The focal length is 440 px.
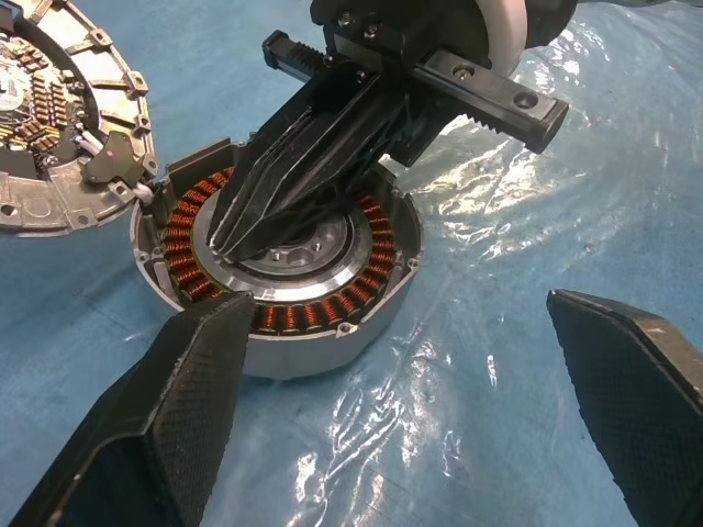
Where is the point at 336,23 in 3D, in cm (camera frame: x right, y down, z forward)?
(-0.5, -7.3, 12.7)

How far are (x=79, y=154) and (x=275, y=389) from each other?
9.4cm

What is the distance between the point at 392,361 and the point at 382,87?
0.090 metres

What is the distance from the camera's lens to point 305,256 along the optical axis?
0.136m

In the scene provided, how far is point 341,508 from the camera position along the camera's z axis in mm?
118

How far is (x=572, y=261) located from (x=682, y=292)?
5.3cm

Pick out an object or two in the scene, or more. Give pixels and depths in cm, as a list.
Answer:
- silver hub [313, 236]: 14.1 cm

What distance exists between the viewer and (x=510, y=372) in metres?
0.155

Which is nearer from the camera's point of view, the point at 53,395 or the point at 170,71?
the point at 53,395

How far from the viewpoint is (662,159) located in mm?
278

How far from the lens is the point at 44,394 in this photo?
12.4 cm

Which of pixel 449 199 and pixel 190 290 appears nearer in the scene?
pixel 190 290

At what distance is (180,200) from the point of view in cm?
14.8

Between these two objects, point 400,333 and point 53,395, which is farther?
point 400,333

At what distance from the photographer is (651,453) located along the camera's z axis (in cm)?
7.0

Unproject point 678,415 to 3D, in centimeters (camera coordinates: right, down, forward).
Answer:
(4.9, 2.2, 6.4)

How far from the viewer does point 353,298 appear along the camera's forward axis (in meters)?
0.132

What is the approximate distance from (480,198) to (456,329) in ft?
0.273
